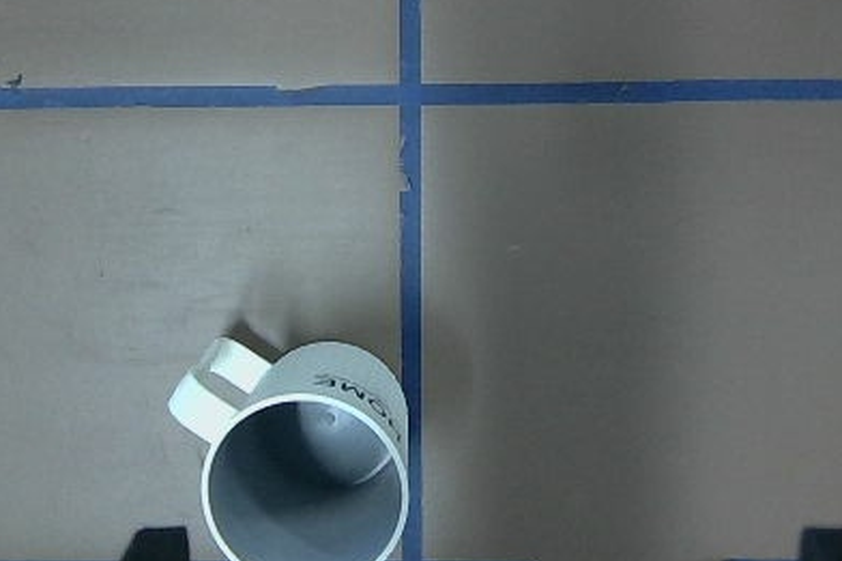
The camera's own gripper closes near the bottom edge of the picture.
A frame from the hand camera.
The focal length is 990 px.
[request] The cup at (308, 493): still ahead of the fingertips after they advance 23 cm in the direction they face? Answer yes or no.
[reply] Yes
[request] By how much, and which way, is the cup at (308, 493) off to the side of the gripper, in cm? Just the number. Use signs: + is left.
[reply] 6.2
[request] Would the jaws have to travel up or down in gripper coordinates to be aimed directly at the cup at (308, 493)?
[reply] down
